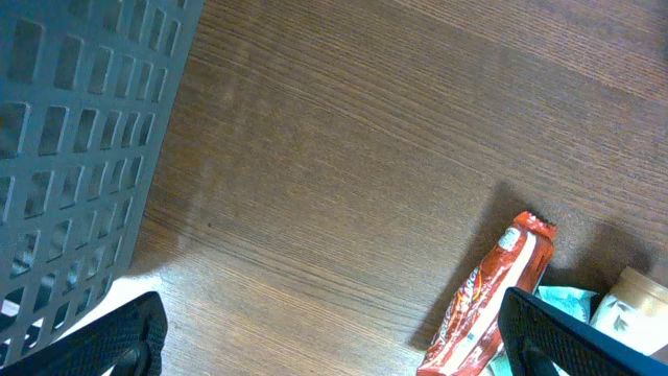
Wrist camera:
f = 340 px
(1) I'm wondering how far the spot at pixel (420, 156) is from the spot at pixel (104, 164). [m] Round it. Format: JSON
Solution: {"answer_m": 0.25}
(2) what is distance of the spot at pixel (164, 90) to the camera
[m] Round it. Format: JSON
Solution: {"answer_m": 0.29}
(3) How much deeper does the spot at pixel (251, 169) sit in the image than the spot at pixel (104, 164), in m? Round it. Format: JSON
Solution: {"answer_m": 0.07}
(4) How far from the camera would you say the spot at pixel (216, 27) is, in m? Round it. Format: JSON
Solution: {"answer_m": 0.31}
